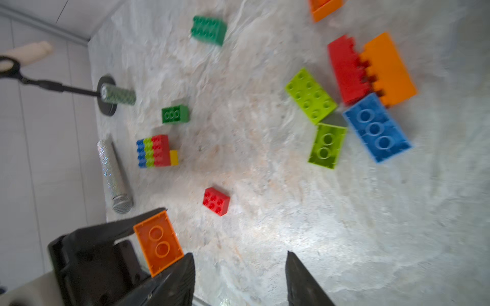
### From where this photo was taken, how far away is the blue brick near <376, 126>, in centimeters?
18.4

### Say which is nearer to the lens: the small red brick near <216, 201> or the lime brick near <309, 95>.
lime brick

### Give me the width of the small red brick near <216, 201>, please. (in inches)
1.5

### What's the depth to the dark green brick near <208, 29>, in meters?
0.298

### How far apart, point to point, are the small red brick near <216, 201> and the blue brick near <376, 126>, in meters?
0.258

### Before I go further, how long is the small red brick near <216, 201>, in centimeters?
5.4

